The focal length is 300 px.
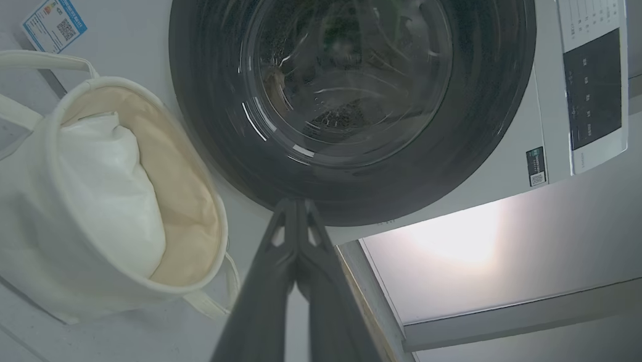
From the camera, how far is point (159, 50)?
0.453 m

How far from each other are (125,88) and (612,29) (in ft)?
2.090

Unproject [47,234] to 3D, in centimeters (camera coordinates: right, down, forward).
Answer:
(-29.6, 5.8, 30.6)

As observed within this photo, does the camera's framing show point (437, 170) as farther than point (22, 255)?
Yes

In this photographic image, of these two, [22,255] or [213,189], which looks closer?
[22,255]

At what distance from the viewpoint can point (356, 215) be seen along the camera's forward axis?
0.504 metres

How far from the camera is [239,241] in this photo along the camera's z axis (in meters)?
0.637

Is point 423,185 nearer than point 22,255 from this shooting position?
No

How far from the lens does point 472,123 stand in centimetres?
41.9

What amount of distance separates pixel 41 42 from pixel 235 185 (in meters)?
0.422

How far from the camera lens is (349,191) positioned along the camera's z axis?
0.501 m

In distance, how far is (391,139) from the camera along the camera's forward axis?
1.640 feet

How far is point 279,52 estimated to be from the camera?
1.523 feet

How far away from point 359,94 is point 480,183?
0.794 feet

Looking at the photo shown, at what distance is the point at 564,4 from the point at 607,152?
22.1cm

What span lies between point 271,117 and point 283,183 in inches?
4.50

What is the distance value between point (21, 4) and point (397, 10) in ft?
2.244

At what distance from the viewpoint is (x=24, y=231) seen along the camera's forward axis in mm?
311

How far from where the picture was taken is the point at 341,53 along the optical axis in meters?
0.462

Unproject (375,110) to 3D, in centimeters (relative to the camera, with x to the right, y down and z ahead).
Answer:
(8.6, -11.3, 49.0)

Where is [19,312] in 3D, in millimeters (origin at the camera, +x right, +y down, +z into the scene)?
(-405, 178, 373)
